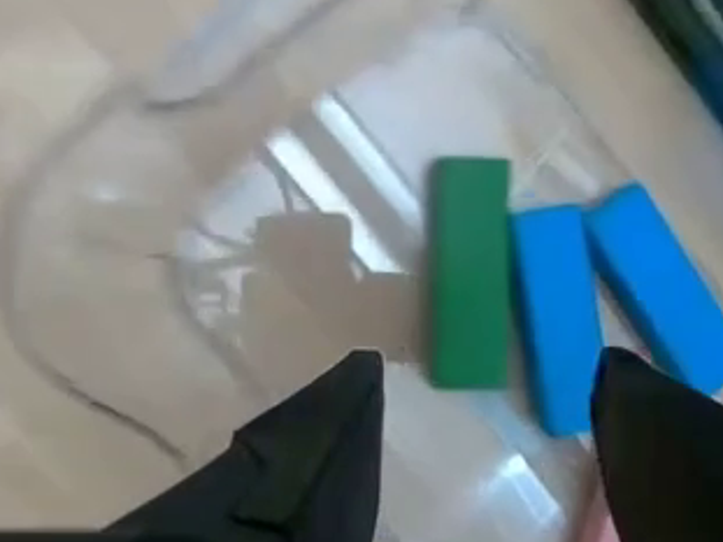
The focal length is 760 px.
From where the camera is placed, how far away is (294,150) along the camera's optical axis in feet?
0.823

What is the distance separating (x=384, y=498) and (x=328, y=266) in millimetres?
81

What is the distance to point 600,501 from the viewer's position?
0.255 m

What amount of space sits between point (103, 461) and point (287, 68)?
14.0cm

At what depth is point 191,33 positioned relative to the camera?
24.7 cm

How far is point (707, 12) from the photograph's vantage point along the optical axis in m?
0.240

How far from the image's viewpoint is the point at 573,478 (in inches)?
10.30

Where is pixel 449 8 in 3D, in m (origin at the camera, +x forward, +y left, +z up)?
(0.253, -0.031, 0.090)

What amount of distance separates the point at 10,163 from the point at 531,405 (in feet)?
0.614

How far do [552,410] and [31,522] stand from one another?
0.169 meters

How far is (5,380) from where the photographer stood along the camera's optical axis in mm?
247

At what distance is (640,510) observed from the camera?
87 mm

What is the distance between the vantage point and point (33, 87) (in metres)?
0.244

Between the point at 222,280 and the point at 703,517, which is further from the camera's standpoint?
the point at 222,280

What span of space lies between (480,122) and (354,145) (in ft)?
0.144

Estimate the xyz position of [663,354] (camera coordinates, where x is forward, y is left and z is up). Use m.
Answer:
(0.248, -0.103, -0.028)

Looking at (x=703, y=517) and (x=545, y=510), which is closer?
(x=703, y=517)

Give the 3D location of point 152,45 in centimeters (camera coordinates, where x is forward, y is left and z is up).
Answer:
(24.6, 6.7, 7.3)

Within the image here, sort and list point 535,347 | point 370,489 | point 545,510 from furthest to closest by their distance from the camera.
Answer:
point 545,510 → point 535,347 → point 370,489

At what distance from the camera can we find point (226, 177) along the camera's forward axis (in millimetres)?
250

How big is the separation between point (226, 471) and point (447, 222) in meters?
0.175

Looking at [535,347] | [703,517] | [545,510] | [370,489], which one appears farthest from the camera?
[545,510]
